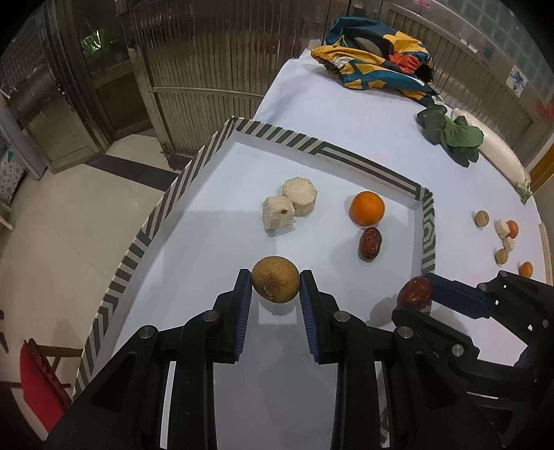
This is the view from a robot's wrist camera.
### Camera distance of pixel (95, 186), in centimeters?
Looks like 111.1 centimeters.

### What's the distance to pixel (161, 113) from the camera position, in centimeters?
Maybe 82.6 centimeters.

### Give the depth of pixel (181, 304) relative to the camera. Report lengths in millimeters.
Looks like 148 millimeters.

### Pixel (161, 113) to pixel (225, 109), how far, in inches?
Roughly 14.8 inches in a straight line.

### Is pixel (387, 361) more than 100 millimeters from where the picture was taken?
No

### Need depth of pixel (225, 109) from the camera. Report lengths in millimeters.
737 millimeters from the camera.

